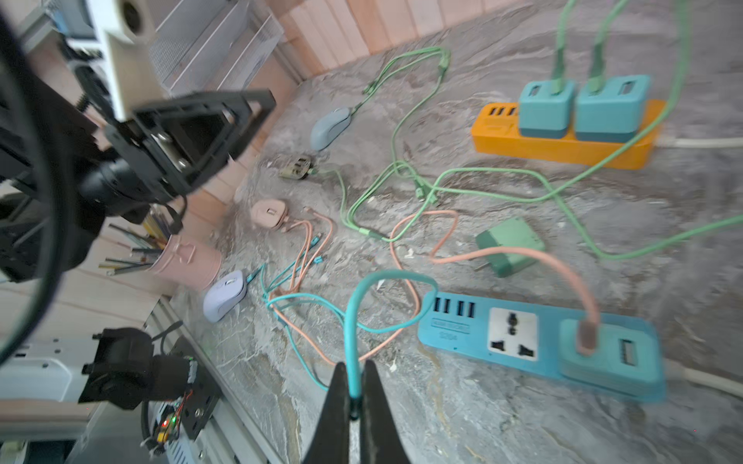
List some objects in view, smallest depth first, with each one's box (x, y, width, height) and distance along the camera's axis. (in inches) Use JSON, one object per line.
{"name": "teal power adapter", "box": [558, 319, 106, 77], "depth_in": 6.2}
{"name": "blue power strip", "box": [418, 292, 248, 110], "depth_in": 8.2}
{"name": "teal power adapter", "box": [575, 75, 77, 68], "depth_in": 8.3}
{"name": "teal power adapter", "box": [518, 80, 59, 59], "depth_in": 9.7}
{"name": "green power adapter", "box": [476, 217, 69, 60], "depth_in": 9.8}
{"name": "orange power strip", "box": [471, 100, 194, 70], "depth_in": 12.1}
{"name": "white computer mouse", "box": [203, 270, 44, 53], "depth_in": 18.7}
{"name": "gray computer mouse", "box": [310, 107, 41, 44], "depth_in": 21.3}

